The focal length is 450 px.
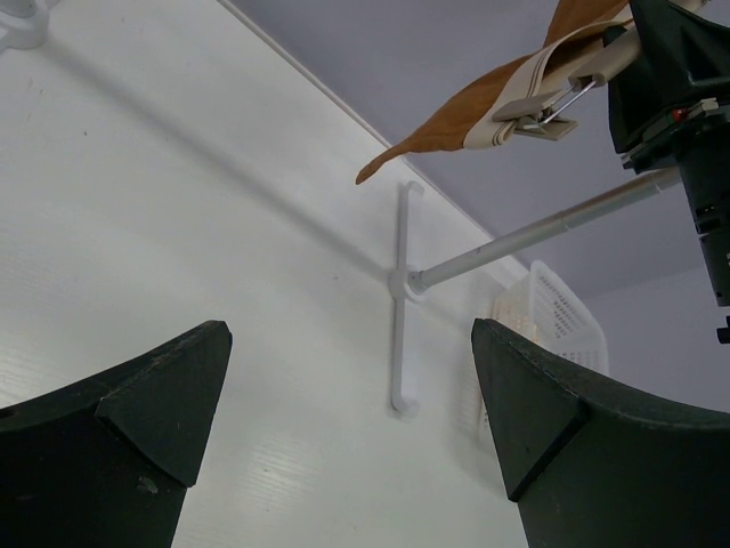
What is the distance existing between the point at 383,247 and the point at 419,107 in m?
0.234

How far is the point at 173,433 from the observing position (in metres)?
0.109

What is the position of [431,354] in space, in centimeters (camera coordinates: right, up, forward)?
(9.4, -10.9, 65.9)

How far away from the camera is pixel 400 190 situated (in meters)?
0.730

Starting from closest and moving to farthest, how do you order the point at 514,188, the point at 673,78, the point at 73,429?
the point at 73,429
the point at 673,78
the point at 514,188

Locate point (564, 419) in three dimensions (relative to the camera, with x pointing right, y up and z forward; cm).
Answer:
(3.7, -2.6, 8.4)

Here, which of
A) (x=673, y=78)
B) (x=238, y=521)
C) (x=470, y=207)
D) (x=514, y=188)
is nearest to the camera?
(x=673, y=78)

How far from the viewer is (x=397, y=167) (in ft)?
2.449

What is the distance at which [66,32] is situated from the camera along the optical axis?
43.8cm

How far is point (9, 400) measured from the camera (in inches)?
12.83

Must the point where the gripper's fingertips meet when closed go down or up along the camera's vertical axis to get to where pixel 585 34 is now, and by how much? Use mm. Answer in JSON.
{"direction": "up", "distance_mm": 184}

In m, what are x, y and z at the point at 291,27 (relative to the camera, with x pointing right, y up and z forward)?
(-0.111, 0.363, 0.637)

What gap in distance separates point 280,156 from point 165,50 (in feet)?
0.565

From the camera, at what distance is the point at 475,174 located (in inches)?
31.16

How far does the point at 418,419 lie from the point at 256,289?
28.1 cm

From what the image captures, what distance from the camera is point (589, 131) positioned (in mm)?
671

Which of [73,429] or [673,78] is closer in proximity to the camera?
[73,429]

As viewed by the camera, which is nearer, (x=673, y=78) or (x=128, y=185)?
(x=673, y=78)

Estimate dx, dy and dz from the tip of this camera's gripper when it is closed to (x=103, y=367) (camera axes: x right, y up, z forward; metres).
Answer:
(-0.217, -0.057, 0.223)

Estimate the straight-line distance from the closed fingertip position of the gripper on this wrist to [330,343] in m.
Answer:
0.397

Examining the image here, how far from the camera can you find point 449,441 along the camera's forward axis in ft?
2.062

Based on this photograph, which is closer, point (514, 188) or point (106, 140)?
point (106, 140)

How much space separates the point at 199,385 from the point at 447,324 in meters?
0.609

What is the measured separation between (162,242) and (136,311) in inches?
2.94

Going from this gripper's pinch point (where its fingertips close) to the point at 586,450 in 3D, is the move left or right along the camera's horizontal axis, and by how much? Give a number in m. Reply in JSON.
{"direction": "right", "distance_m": 0.043}

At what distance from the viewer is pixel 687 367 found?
0.786 meters

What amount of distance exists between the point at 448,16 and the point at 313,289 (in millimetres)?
396
